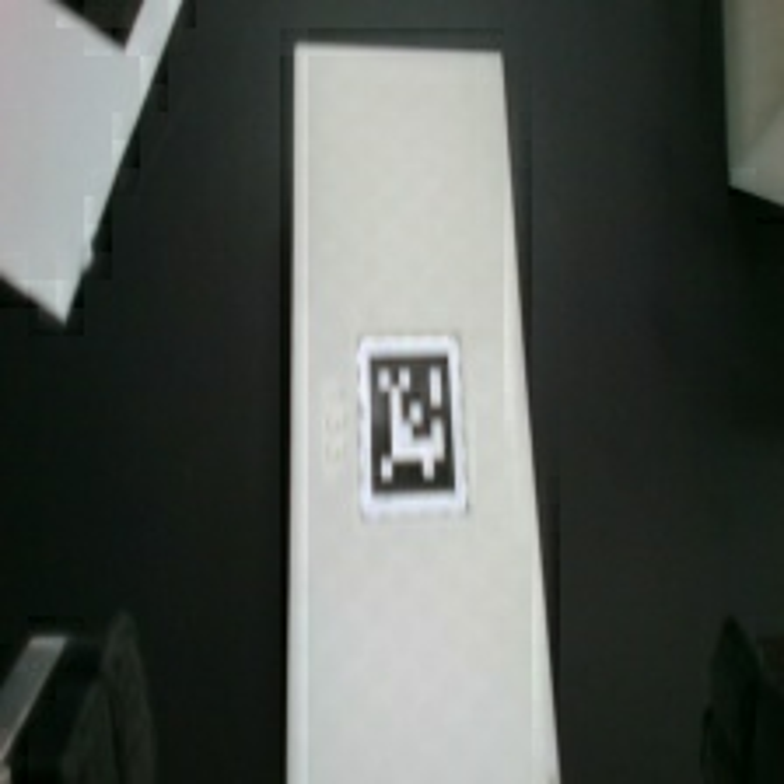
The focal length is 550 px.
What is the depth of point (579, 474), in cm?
16.4
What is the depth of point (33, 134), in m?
0.171
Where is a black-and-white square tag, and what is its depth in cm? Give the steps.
Position in the image: (411, 460)
Edges: (363, 427), (461, 424)
Span in the image = √((461 − 363)² + (427 − 424)²) = 98 px
Physical span ≈ 2.4 cm
Depth = focal length × physical span ÷ span in the image = 550 × 2.4 ÷ 98 = 13.5 cm
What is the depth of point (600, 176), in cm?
18.5
